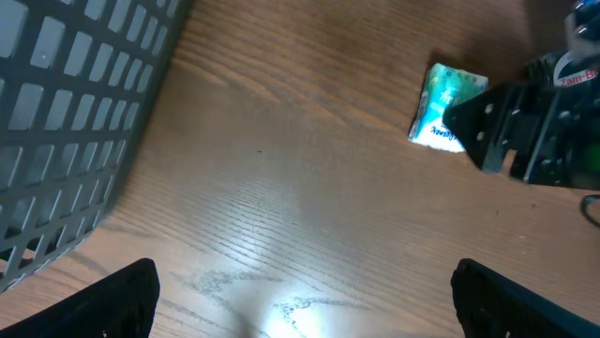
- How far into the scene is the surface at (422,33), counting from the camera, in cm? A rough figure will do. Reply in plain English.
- Looking through the camera, the surface at (422,33) is about 31 cm away.
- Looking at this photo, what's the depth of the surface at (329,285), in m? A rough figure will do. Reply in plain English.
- The estimated depth of the surface at (329,285) from the camera is 0.34 m.
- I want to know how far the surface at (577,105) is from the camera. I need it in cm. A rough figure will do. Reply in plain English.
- The camera is separated from the surface at (577,105) by 19 cm.
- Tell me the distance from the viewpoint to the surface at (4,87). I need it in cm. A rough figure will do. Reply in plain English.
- The surface at (4,87) has a depth from the camera of 14 cm.
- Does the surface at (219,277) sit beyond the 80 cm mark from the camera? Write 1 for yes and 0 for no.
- 0
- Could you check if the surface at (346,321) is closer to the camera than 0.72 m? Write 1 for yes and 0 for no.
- 1
